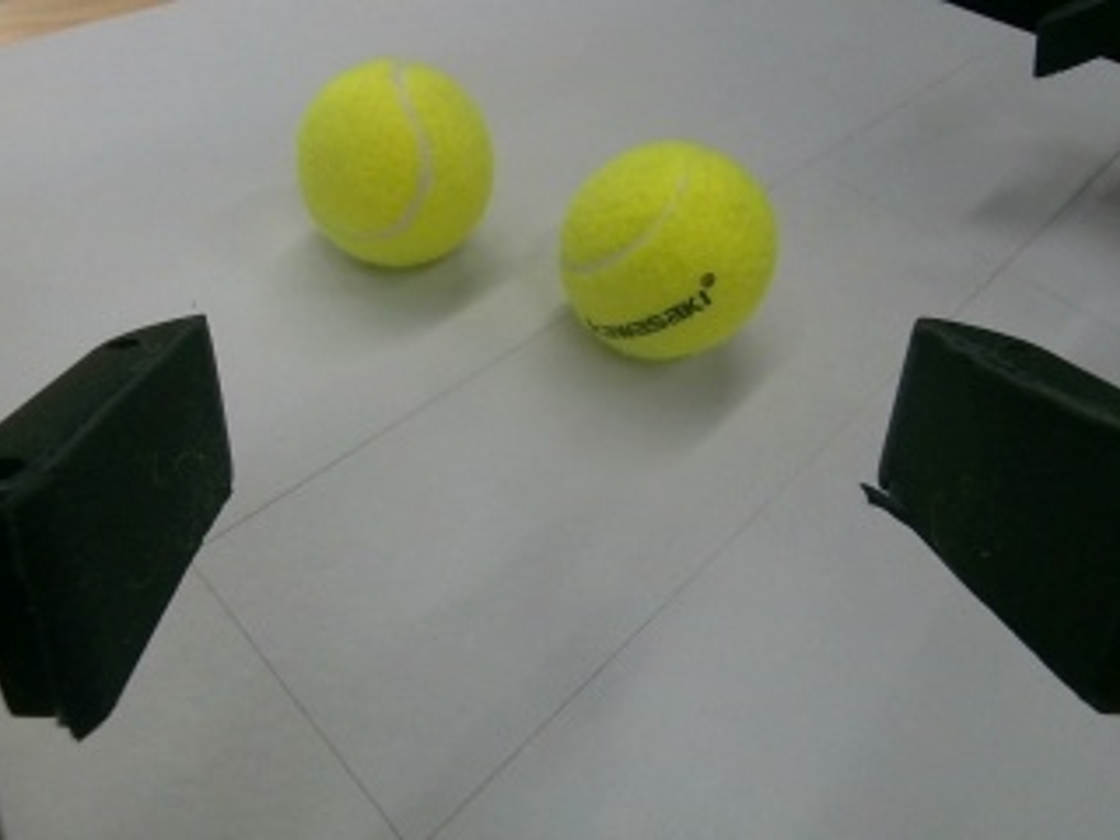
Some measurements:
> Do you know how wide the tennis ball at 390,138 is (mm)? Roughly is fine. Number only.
61
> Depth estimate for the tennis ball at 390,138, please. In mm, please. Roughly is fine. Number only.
227
